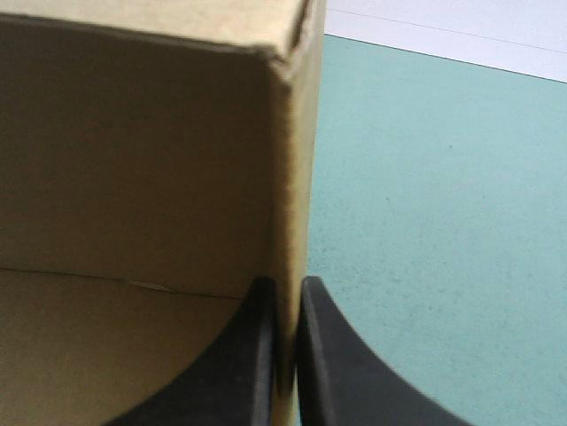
The estimated depth of pixel x=453, y=53 from the camera is 47.7 centimeters.
The 3D distance between pixel x=406, y=91 and pixel x=526, y=188 comes to 14.1 centimeters.
In the real scene, pixel x=281, y=380 and pixel x=517, y=234 are separated by 28.4 centimeters, point to point.
From the viewpoint of this photo, pixel x=281, y=380 is 9.8 centimeters away.
The camera depth at pixel x=517, y=234 is 32.3 centimeters.
Pixel x=406, y=91 appears at a camera distance of 42.6 centimeters.
